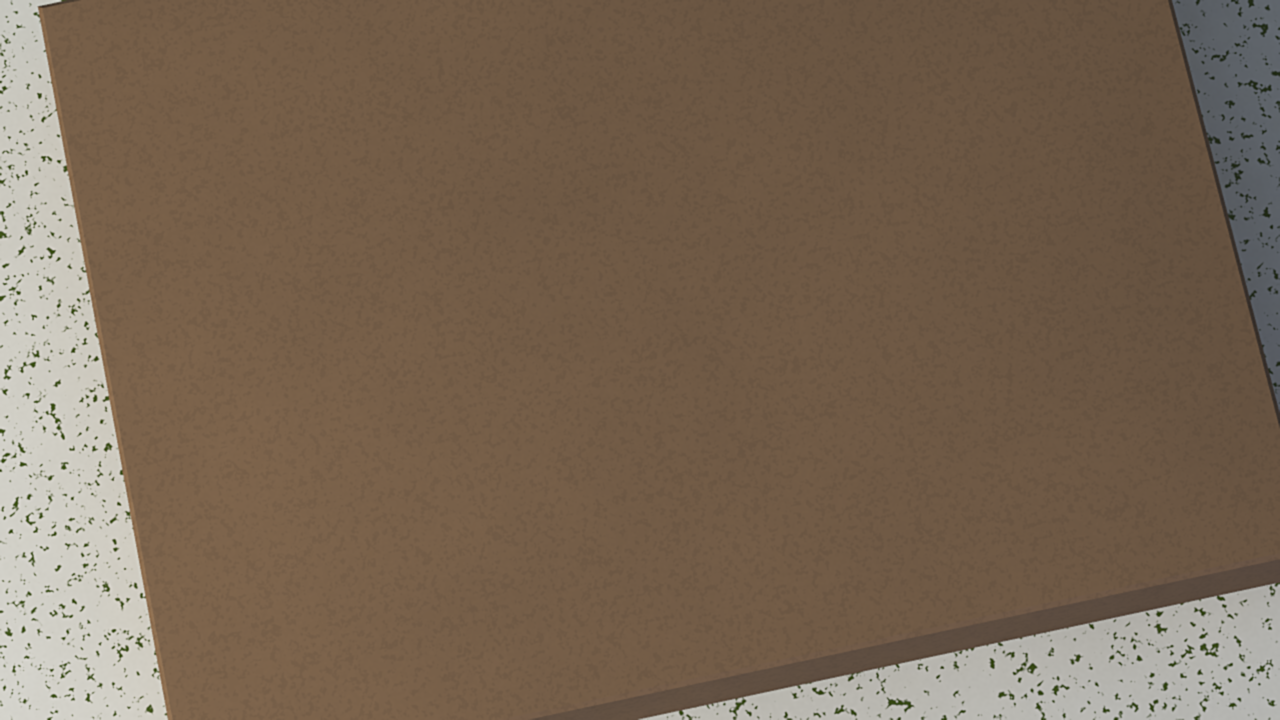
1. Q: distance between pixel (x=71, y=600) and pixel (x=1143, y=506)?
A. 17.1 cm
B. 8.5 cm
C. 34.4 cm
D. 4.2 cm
A.
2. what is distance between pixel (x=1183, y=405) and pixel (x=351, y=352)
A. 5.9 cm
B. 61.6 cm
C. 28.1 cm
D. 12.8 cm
D.
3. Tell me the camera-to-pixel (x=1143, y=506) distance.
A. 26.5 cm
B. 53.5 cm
B.
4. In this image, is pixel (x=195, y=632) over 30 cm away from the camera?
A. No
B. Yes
B.
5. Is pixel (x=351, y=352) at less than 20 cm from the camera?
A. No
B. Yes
A.
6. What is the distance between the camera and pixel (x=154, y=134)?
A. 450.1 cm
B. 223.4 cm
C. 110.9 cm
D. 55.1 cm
D.
